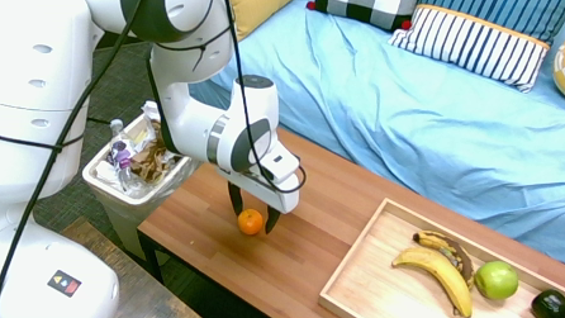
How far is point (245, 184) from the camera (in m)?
1.036
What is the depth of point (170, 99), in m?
0.779
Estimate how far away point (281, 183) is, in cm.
94.9
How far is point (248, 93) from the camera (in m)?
0.866
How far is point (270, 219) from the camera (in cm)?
104.9
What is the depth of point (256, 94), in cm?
86.5
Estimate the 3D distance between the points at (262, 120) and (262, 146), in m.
0.045
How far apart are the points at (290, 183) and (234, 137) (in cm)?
18.4
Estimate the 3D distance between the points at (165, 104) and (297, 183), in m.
0.313
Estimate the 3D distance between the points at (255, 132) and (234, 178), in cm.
23.3
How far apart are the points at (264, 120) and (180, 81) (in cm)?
20.9
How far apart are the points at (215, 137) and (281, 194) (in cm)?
19.7
